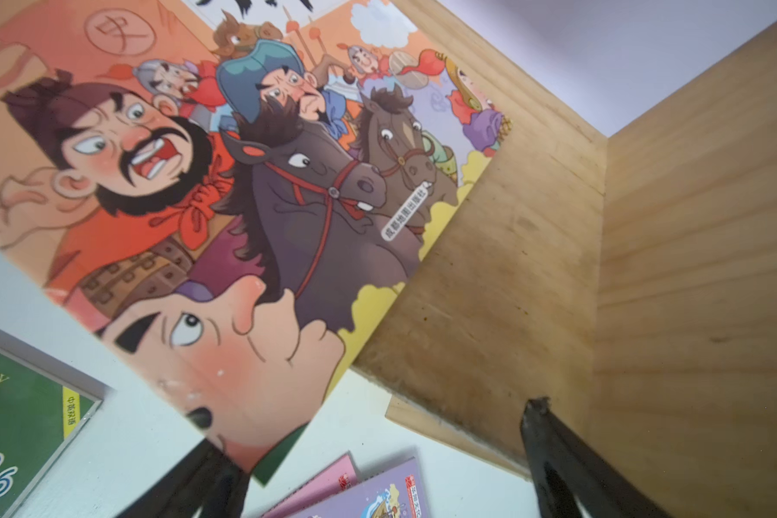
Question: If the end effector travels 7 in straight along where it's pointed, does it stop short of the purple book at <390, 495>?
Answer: no

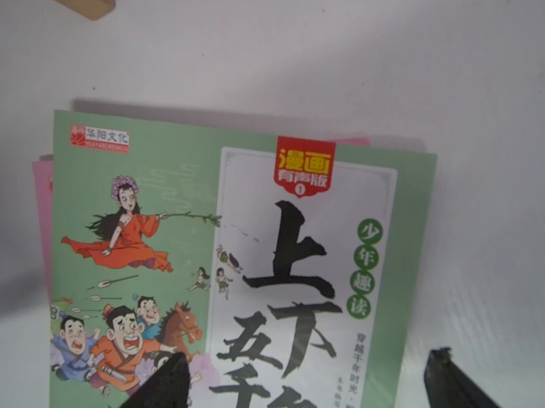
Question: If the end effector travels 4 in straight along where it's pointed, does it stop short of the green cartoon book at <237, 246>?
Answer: no

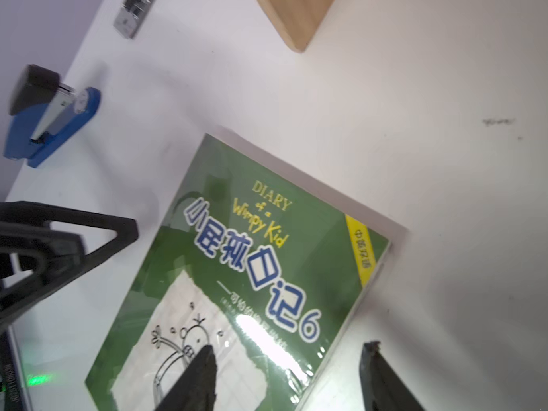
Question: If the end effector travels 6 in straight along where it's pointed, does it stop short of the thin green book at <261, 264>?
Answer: no

